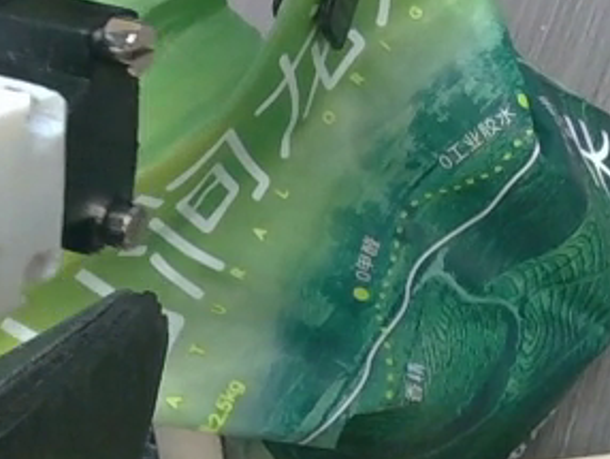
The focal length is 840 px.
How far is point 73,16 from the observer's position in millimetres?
84

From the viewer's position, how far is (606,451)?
305 mm

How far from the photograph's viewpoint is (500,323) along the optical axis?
0.840 ft

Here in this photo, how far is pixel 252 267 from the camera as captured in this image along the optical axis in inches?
9.70

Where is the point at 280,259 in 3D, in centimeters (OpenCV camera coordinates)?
(-0.7, 0.9, 24.8)

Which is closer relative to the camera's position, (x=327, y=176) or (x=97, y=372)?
(x=97, y=372)

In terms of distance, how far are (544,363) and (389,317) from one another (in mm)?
54

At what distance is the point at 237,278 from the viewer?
246 mm

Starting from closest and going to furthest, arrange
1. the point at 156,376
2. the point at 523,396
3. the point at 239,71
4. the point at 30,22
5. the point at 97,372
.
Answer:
the point at 30,22 < the point at 97,372 < the point at 156,376 < the point at 239,71 < the point at 523,396

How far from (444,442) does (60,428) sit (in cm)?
17.5

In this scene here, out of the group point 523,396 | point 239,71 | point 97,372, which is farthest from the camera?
point 523,396

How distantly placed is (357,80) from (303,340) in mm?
79

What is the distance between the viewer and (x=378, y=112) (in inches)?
9.77

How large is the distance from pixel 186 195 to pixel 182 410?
0.066 metres

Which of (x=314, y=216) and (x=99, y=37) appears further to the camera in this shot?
(x=314, y=216)

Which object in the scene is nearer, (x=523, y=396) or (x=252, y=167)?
(x=252, y=167)

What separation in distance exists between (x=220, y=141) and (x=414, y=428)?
105 mm

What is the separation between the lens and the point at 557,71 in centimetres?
37.7

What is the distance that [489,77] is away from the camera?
24.1 centimetres

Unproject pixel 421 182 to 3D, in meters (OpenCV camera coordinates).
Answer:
(0.035, -0.014, 0.251)

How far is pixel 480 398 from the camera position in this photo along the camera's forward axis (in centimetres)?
25.6

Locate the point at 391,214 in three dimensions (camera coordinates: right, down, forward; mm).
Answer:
(27, -5, 254)

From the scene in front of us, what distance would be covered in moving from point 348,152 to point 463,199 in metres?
0.038
